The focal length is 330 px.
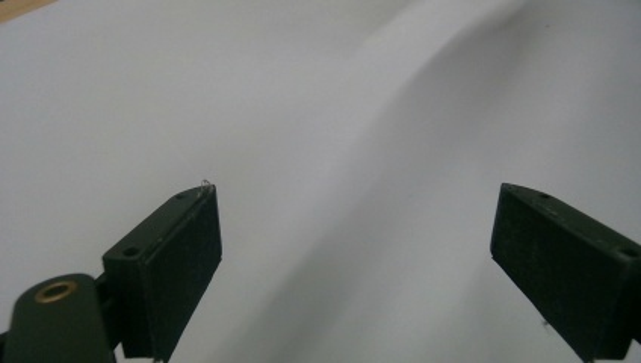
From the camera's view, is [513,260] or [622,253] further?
[513,260]

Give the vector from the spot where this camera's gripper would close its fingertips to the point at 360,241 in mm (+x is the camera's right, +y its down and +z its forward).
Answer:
(10, 22, 46)

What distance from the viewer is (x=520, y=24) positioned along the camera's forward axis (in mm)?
257

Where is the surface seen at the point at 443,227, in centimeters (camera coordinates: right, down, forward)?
(6.1, 2.3, 16.3)

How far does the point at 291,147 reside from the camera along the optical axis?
19.2 centimetres

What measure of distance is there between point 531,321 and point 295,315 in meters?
0.101

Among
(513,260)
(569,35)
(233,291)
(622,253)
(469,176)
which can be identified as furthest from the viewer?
(569,35)

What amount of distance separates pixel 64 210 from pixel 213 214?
129 millimetres

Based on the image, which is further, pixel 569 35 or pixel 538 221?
pixel 569 35

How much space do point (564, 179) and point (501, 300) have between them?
8.3 centimetres

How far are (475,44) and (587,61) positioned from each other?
3.02 inches

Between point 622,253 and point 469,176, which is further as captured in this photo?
point 469,176

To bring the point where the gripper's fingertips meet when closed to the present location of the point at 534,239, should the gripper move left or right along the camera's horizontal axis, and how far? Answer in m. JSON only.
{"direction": "right", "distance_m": 0.043}

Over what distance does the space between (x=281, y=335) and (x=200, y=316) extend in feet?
0.120

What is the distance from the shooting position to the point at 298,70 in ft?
0.752

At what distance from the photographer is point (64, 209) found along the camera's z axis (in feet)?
0.560

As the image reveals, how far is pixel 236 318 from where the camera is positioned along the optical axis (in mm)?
141

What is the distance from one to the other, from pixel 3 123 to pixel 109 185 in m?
0.095

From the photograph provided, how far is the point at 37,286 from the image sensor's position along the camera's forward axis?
0.204 ft

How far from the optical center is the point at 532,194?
8.5 centimetres

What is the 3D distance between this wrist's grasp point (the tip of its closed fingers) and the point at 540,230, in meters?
0.056

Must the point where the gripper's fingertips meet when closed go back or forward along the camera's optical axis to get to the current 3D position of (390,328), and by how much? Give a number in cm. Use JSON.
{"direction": "forward", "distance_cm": 2.5}

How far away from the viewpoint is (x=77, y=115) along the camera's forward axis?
8.17 inches

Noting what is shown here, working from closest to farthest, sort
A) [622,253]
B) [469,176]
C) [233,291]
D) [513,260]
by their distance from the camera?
[622,253] < [513,260] < [233,291] < [469,176]

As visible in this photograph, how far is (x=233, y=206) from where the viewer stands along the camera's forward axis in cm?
17.1

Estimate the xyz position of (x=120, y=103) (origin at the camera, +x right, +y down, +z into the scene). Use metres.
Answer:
(-0.131, -0.051, 0.213)

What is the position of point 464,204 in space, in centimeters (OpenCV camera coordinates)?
(7.5, 1.2, 17.0)
